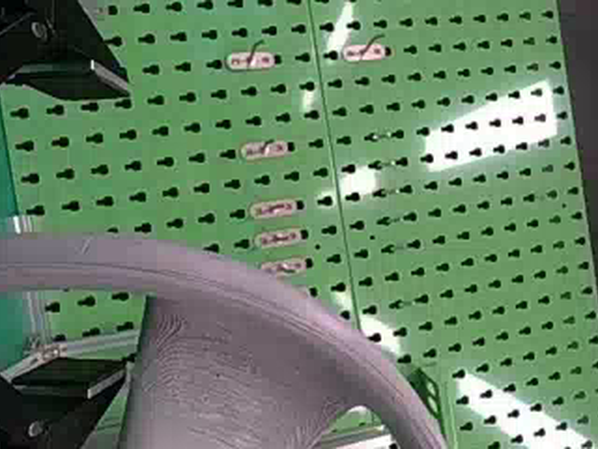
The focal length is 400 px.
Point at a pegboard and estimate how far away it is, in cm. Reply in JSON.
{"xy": [425, 176], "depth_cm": 73.0}
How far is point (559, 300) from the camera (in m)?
0.781
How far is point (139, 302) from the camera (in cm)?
63.6
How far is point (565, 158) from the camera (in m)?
0.788
